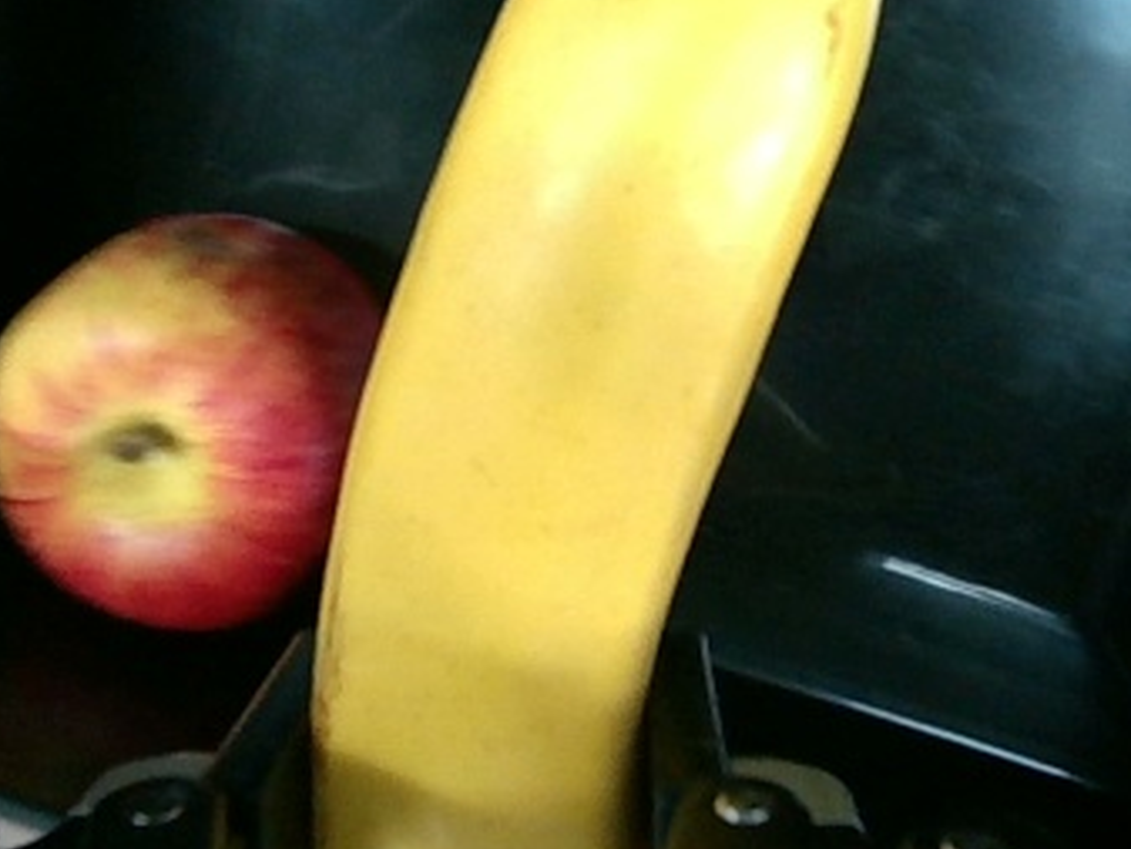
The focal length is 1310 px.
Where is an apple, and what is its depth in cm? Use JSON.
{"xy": [176, 421], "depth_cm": 21.8}
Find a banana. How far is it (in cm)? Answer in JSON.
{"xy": [599, 441], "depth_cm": 11.6}
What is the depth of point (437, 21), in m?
0.264
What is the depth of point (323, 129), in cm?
27.2
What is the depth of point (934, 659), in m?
0.275
